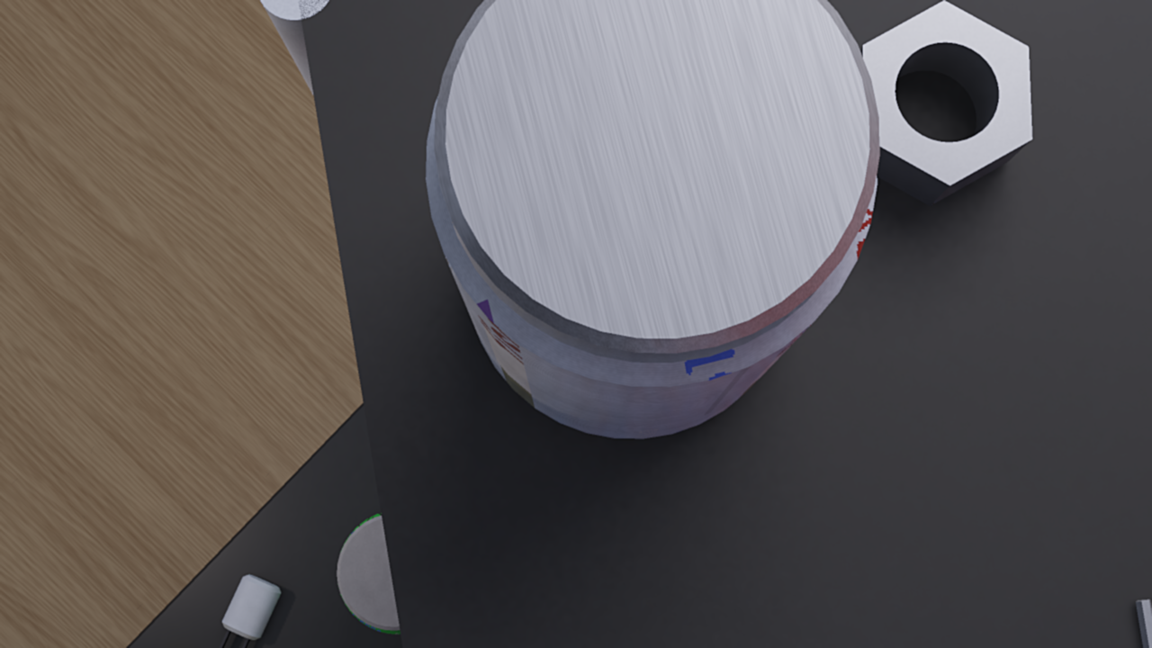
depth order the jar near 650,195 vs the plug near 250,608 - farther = The plug.
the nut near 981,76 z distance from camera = 14.1 inches.
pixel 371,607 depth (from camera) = 32.4 inches.
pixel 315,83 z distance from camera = 14.6 inches.
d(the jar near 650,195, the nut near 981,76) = 6.0 inches.
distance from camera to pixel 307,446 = 62.6 inches.
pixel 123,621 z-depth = 61.4 inches.
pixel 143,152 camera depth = 64.6 inches.
